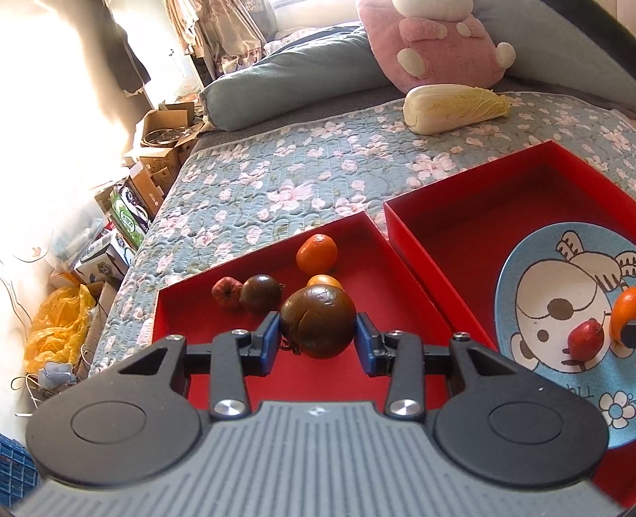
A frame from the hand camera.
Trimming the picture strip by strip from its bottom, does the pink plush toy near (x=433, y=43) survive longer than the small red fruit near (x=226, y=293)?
yes
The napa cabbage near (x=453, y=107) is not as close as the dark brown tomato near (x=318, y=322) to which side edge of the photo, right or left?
left
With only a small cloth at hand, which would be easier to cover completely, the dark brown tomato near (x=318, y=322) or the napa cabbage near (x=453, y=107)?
the dark brown tomato
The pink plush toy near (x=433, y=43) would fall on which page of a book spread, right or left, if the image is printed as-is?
right
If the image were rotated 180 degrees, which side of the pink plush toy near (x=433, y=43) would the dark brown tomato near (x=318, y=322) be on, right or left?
right
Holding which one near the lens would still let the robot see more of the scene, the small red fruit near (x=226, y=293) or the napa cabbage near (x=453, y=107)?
the small red fruit
